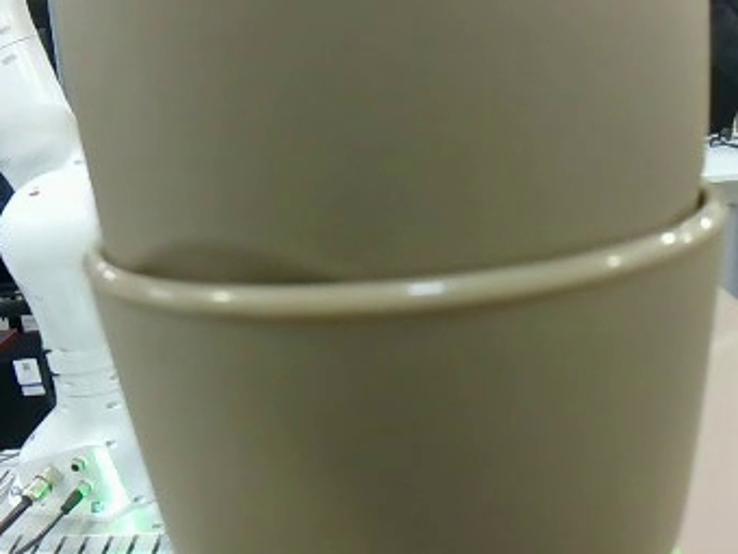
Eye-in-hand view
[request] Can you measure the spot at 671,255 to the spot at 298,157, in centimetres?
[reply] 3.3 centimetres.
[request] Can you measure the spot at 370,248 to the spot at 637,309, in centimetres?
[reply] 2.4 centimetres.
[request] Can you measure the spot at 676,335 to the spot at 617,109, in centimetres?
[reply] 2.3 centimetres.
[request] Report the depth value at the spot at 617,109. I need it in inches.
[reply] 2.4 inches.
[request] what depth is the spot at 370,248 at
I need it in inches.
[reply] 2.4 inches.
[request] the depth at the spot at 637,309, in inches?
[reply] 2.5 inches.
